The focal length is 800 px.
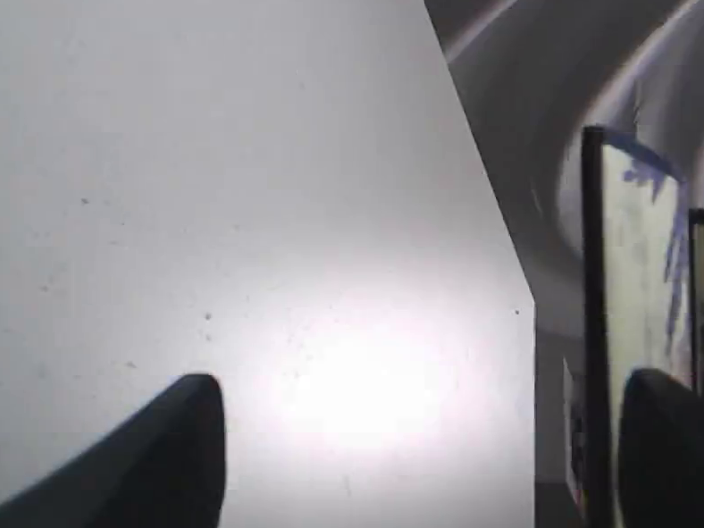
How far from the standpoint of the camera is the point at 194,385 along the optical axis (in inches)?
4.44

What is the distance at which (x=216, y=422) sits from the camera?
0.377 ft

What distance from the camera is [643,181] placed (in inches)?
5.54

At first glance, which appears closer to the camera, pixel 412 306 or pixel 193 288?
pixel 193 288

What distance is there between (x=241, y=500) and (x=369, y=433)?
10.7cm

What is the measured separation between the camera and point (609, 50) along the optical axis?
4.545 feet

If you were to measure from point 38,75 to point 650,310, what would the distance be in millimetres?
134

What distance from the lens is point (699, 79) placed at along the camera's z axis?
1.457 metres

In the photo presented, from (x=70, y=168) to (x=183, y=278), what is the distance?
0.048 metres

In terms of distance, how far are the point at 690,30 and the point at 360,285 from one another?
1.231 metres

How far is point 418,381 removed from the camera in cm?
41.1

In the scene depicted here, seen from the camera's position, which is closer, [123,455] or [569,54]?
[123,455]

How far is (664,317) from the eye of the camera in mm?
146

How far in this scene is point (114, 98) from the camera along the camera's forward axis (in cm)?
20.2

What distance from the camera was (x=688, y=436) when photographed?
93mm

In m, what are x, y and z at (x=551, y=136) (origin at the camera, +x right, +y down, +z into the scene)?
(0.400, -0.256, 1.584)

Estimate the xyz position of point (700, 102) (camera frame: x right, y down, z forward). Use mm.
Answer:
(677, -314, 1515)

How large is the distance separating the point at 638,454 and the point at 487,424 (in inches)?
17.65

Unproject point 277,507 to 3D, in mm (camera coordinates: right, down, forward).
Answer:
(-23, 77, 261)

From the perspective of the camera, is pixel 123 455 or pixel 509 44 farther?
pixel 509 44

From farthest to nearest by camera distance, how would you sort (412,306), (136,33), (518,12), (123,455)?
(518,12) > (412,306) > (136,33) > (123,455)

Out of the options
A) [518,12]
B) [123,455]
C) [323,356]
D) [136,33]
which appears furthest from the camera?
[518,12]

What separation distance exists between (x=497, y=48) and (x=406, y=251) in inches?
42.08
